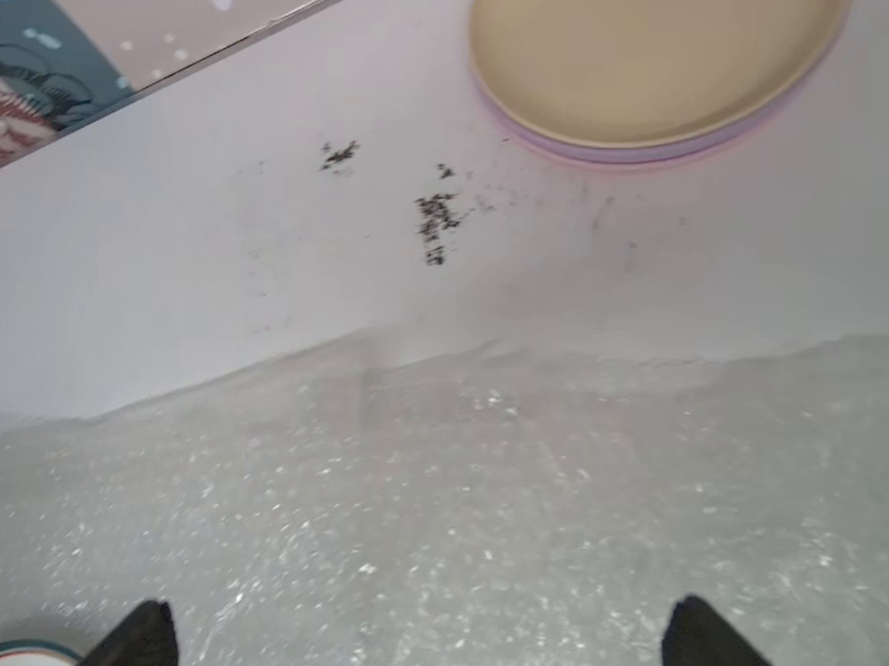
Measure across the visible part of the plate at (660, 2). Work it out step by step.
True span ≈ 19.6 cm
Edges: (472, 7), (846, 7)
Apparent span = 846 − 472 = 374 px
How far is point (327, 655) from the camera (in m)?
0.280
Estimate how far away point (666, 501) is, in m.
0.264
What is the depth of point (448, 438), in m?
0.305
